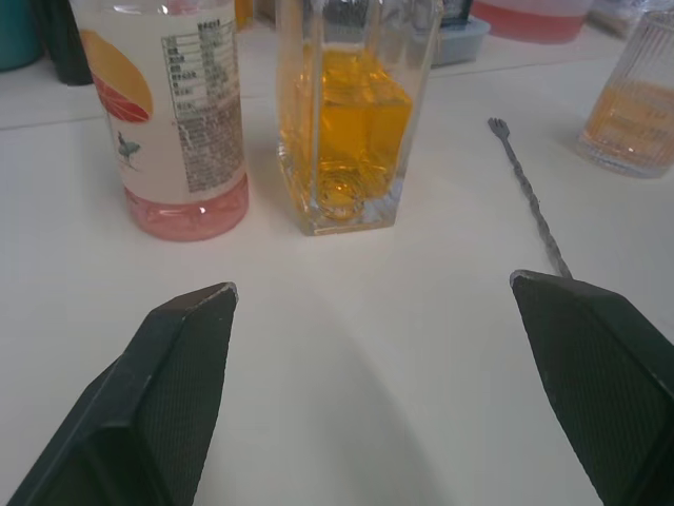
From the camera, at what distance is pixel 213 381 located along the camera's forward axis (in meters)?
0.08

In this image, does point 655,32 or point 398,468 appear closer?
point 398,468

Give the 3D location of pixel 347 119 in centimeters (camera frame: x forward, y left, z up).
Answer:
(18.8, -0.4, 6.0)

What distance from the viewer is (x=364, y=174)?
20.8cm

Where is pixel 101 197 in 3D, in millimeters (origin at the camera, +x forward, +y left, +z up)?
(240, 137, 32)

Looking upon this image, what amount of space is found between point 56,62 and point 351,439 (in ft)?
1.15

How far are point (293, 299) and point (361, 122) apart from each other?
0.09m

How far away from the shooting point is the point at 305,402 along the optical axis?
15.6 centimetres

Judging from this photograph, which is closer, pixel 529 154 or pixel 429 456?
pixel 429 456

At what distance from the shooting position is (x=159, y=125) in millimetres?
171

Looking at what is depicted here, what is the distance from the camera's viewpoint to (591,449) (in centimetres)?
7.3

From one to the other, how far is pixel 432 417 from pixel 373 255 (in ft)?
0.29

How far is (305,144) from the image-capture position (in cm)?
20.0

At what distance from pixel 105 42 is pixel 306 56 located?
7.7 centimetres

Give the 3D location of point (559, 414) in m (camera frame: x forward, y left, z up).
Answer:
(0.082, -0.044, -0.032)

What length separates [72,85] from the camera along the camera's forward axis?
0.33 m

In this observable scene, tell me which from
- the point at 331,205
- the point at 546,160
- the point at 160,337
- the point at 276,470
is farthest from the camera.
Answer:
the point at 546,160

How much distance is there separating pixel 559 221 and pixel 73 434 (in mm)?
268

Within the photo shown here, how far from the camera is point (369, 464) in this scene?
141 mm

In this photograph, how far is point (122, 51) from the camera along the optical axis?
6.00 inches

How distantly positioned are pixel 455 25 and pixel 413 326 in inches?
14.80

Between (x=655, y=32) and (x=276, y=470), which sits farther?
(x=655, y=32)

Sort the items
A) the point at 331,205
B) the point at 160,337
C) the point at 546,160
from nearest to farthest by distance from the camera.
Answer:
the point at 160,337, the point at 331,205, the point at 546,160
